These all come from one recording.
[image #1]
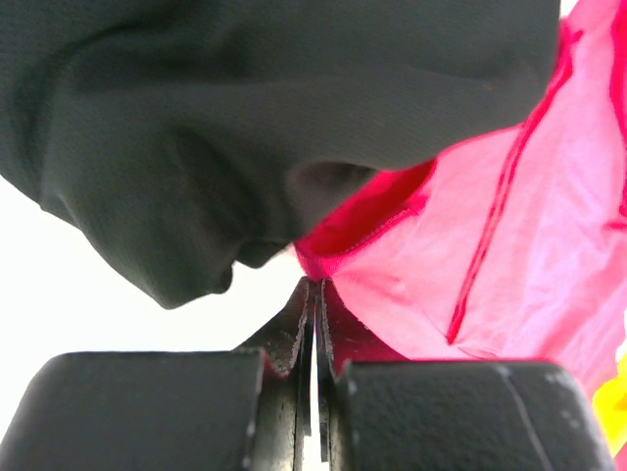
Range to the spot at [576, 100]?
23.6 cm.
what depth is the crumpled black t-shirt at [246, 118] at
9.4 cm.
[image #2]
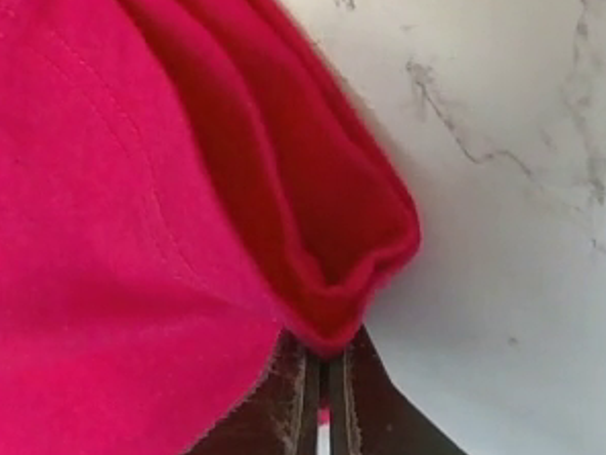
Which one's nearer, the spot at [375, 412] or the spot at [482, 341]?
The spot at [375, 412].
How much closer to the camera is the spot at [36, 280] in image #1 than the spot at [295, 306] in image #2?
3.2 cm.
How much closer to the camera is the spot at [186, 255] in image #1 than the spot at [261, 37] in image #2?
5.3 cm.
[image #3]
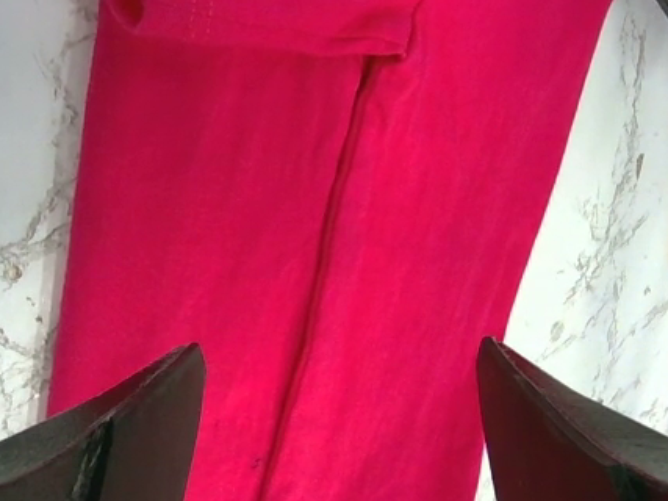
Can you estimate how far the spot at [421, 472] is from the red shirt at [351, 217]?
14.2 cm.
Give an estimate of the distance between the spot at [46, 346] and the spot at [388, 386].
14.2 cm.
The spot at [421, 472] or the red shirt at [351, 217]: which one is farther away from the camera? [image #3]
The spot at [421, 472].
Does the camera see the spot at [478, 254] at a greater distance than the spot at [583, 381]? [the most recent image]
Nope.
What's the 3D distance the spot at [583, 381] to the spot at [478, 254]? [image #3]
16.3 cm.
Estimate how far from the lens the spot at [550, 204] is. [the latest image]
31.0 cm.
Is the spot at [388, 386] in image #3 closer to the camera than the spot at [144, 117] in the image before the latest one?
Nope.
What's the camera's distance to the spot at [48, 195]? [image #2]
18.4 cm.
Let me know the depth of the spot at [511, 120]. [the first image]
13.4 cm.
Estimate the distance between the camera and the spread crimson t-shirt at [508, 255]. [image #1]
25.7 cm.
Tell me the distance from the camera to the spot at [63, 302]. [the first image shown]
12.0 cm.
